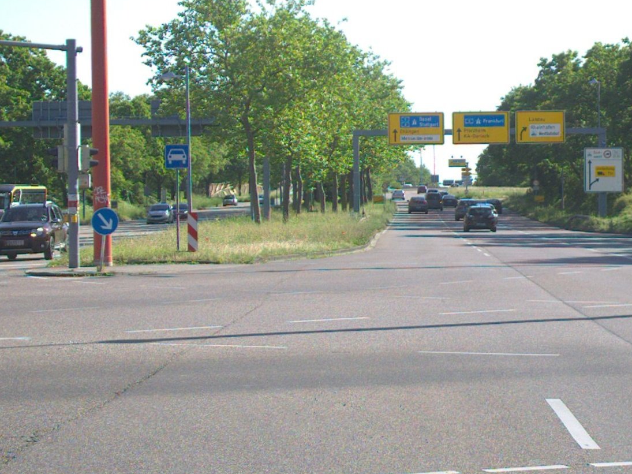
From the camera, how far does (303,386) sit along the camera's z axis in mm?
16632

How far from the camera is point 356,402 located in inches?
607

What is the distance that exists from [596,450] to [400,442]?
1.28 m

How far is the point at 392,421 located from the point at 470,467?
238 centimetres

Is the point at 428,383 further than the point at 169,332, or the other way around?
the point at 169,332

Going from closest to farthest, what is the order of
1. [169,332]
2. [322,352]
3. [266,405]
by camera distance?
1. [266,405]
2. [322,352]
3. [169,332]

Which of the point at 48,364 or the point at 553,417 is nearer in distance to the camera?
the point at 553,417

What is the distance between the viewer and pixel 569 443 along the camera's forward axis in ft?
42.3

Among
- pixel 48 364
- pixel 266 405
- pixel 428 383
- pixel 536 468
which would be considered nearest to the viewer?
pixel 536 468

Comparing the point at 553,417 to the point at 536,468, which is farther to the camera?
the point at 553,417

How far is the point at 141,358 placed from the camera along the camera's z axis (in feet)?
64.6

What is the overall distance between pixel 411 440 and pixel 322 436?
625 millimetres

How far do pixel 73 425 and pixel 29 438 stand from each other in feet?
2.40

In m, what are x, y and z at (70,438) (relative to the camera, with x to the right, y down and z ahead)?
(-1.63, 1.32, 13.15)

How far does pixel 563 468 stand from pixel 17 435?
380cm

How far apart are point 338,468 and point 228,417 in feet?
8.59

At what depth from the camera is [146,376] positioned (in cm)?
1766

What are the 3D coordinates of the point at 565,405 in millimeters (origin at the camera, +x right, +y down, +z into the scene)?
(1913, 1287, 15145)

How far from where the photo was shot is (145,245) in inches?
1984

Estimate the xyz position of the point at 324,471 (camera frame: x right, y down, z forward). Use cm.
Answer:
(5, 138, 1169)

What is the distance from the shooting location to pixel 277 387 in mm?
16691

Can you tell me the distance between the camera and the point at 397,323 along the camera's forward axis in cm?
2518

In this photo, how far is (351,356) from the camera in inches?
782
